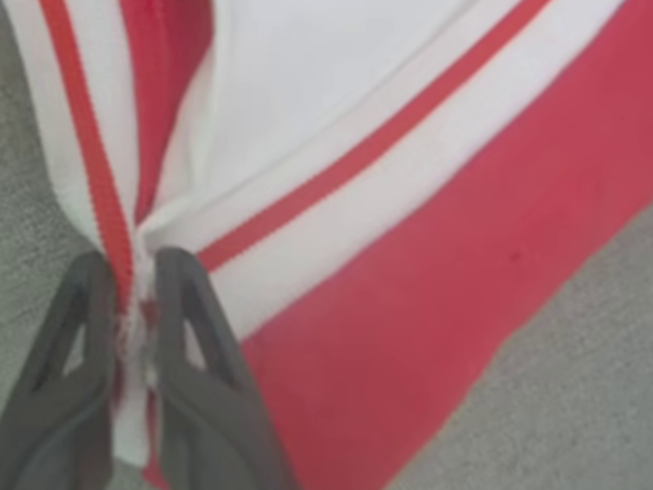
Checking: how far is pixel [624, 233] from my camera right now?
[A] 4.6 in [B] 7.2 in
B
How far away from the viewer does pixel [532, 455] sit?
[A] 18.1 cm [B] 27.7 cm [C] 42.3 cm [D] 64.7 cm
A
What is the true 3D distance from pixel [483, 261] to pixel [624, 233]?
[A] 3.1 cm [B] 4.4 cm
B
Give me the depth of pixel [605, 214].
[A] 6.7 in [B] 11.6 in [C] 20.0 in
A
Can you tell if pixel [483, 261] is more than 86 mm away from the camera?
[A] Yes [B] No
A
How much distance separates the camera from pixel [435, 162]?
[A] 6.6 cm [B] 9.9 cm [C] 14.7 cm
C
